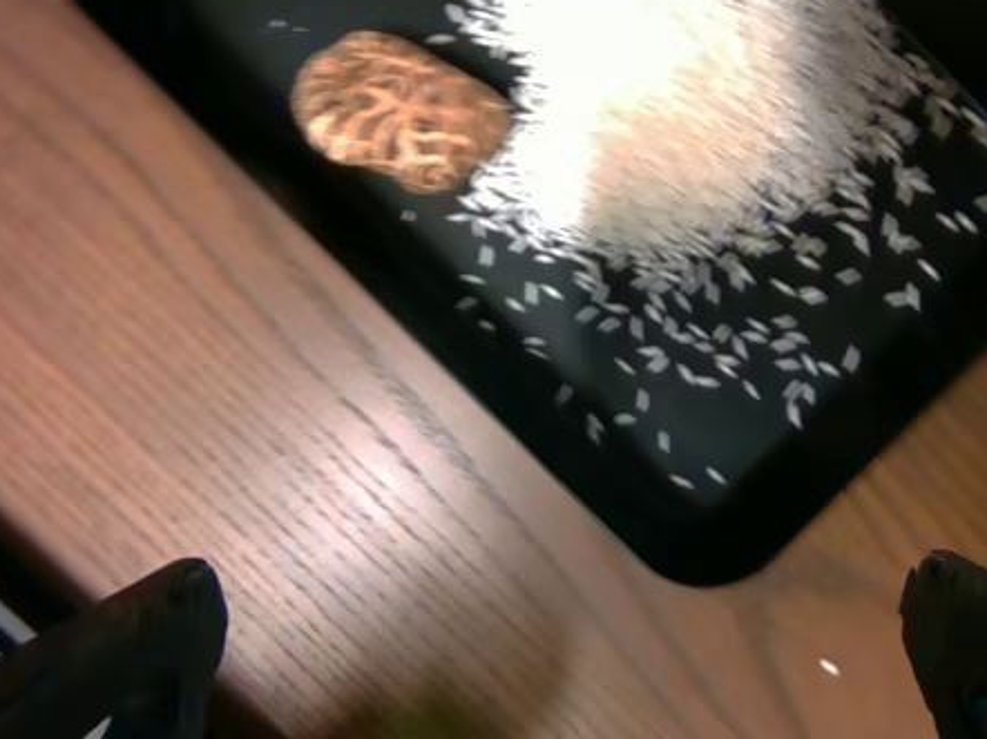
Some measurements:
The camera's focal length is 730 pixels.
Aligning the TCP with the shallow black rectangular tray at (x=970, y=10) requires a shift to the right.
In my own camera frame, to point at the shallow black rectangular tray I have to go up.
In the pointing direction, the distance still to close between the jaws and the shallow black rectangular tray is 16 centimeters.
